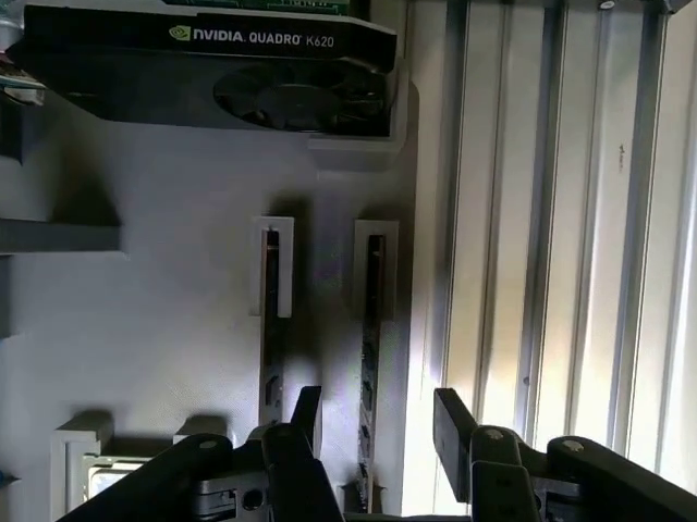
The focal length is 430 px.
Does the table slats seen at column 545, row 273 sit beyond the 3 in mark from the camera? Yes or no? Yes
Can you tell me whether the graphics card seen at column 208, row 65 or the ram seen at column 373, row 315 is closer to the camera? The graphics card
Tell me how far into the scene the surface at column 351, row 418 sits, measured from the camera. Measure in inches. Approximately 6.8 in
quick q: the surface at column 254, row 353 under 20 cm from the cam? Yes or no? Yes
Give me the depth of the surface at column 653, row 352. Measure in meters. Approximately 0.180 m
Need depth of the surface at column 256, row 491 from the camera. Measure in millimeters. Approximately 100 mm
